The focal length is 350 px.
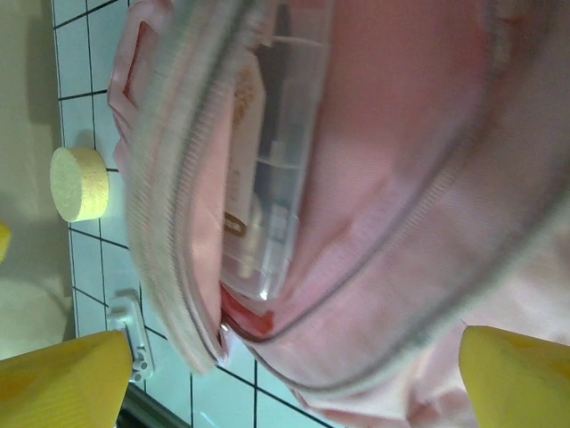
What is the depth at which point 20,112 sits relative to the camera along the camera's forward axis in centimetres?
55.8

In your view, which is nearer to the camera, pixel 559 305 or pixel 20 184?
pixel 559 305

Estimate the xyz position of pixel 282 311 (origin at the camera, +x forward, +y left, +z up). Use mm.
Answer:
(167, 1, -44)

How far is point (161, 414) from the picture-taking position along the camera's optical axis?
0.460m

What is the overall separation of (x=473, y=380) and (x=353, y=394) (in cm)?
8.6

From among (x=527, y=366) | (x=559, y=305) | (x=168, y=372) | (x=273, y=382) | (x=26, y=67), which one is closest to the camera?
(x=527, y=366)

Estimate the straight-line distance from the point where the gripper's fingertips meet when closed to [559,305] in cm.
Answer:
8.5

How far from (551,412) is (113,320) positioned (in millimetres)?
488

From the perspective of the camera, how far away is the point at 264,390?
33.7cm

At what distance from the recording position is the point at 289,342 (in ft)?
0.564

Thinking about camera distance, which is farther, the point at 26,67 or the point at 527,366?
the point at 26,67

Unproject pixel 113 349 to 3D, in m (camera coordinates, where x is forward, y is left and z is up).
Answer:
(0.087, 0.043, -0.033)

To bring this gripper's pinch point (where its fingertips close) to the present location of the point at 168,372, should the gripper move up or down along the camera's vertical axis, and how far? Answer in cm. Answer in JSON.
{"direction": "down", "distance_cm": 15.8}

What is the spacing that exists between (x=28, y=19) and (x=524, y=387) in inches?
29.41

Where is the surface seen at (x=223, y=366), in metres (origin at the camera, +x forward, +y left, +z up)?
(0.370, 0.064, -0.156)

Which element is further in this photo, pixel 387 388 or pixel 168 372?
pixel 168 372

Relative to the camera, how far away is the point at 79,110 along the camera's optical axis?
1.630 feet

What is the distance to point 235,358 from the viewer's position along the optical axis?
0.357 metres

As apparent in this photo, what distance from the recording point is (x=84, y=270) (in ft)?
1.804

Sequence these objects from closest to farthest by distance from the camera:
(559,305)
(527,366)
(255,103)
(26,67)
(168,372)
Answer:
(527,366) → (559,305) → (255,103) → (168,372) → (26,67)

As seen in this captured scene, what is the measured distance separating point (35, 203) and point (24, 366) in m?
0.637

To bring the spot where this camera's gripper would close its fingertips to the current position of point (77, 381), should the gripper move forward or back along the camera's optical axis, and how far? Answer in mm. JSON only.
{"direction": "back", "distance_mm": 20}

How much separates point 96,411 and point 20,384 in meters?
0.018

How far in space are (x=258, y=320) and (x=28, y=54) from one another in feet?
2.071

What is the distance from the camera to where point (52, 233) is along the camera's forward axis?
618 millimetres

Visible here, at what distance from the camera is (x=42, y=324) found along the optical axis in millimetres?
624

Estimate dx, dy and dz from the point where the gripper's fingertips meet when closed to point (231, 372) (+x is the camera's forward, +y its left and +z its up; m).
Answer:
(0.271, 0.058, -0.126)
